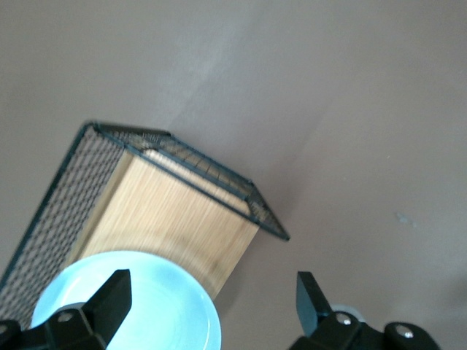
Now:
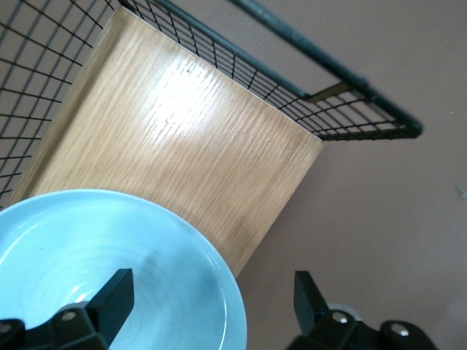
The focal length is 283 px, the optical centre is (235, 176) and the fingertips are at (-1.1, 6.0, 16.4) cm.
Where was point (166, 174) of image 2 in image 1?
[167, 235]
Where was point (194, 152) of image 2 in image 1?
[184, 222]
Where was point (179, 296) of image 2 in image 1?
[177, 310]
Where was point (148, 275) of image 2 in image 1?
[159, 299]
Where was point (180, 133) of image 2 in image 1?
[174, 210]
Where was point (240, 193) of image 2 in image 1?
[215, 245]
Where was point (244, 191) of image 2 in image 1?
[217, 244]
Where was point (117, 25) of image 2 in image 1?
[127, 157]
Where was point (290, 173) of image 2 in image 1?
[246, 233]
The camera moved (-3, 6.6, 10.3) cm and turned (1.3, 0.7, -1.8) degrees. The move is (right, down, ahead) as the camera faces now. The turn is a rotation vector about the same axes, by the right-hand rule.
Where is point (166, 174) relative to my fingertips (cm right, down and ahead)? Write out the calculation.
Same point in image 1: (167, 235)
Lens distortion: small
With the camera's turn undone = (167, 235) rotated by (-1.3, -0.7, 1.8) degrees = (161, 240)
Disparity in y = 240 − 174 = 66 px
Pixels from centre = 240 − 176 = 64 px
Depth = (focal length × move down − pixels from centre × move ahead) / disparity = (283 × 6.6 − 64 × 10.3) / 66 = (1867.8 − 659.2) / 66 = 1208.6 / 66 = 18.3 cm
Right of the camera = (x − centre x) × depth / focal length = (166 − 235) × 18.3 / 283 = -4.5 cm
Down from the camera = (y − centre y) × depth / focal length = (174 − 176) × 18.3 / 283 = -0.1 cm
Offset = (right, down, depth) − fingertips = (-4.5, -0.1, 18.3) − (-1.1, 6.0, 16.4) = (-3.4, -6.1, 1.9) cm
Between the fingers? no
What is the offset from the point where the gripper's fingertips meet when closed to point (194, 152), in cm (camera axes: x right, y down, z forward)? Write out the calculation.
Same point in image 1: (184, 222)
Lens distortion: small
With the camera's turn undone = (184, 222) rotated by (-1.3, -0.7, 1.8) degrees = (179, 227)
Disparity in y = 227 − 152 = 75 px
Pixels from centre = 227 − 176 = 51 px
Depth = (focal length × move down − pixels from centre × move ahead) / disparity = (283 × 6.6 − 51 × 10.3) / 75 = (1867.8 − 525.3) / 75 = 1342.5 / 75 = 17.9 cm
Right of the camera = (x − centre x) × depth / focal length = (194 − 235) × 17.9 / 283 = -2.6 cm
Down from the camera = (y − centre y) × depth / focal length = (152 − 176) × 17.9 / 283 = -1.5 cm
Offset = (right, down, depth) − fingertips = (-2.6, -1.5, 17.9) − (-1.1, 6.0, 16.4) = (-1.5, -7.5, 1.5) cm
Between the fingers? no
